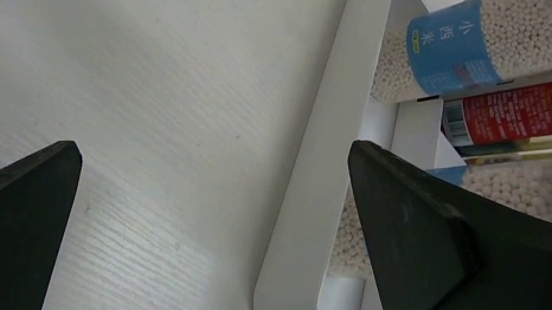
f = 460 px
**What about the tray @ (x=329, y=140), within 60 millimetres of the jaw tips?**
No

